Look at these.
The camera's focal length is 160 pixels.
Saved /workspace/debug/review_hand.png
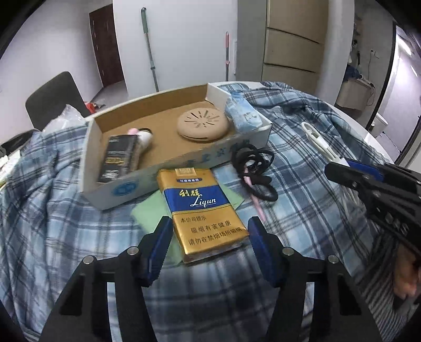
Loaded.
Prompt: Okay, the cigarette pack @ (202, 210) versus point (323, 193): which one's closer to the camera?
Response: Pretty sure it's the cigarette pack @ (202, 210).

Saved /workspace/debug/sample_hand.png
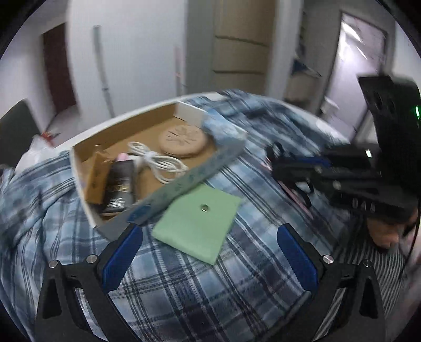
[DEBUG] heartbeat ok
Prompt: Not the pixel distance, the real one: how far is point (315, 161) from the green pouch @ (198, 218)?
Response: roughly 0.13 m

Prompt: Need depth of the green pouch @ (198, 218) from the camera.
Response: I'd say 0.17 m.

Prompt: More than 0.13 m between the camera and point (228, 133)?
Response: Yes.

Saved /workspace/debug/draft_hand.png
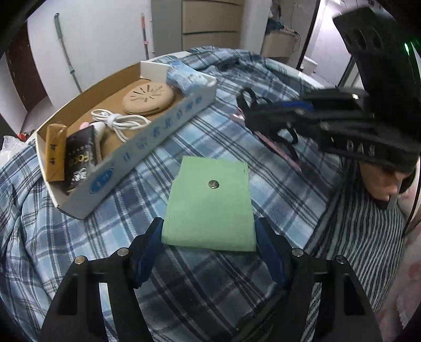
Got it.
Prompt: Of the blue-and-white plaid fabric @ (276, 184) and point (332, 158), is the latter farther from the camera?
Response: Yes.

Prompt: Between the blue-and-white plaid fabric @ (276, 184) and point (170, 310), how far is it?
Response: ~0.16 m

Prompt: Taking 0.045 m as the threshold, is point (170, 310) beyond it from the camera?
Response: Yes.

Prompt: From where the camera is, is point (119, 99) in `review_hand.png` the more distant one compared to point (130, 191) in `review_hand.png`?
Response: Yes.

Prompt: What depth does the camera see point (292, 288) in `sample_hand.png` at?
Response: About 0.13 m.

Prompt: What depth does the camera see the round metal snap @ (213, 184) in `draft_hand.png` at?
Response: 0.14 m from the camera.

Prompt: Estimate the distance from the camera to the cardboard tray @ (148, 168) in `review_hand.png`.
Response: The depth is 0.15 m.

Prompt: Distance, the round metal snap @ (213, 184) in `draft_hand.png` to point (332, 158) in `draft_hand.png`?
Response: It's about 0.19 m.

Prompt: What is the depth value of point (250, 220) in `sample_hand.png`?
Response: The depth is 0.18 m.

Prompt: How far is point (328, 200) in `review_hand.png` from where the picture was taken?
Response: Depth: 0.16 m.

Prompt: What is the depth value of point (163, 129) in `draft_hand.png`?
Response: The camera is 0.17 m from point (163, 129) in `draft_hand.png`.

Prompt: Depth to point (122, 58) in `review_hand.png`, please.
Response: The depth is 0.86 m.

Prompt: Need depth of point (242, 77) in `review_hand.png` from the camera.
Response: About 1.13 m.

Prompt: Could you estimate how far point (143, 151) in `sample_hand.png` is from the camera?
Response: Somewhere near 0.22 m.

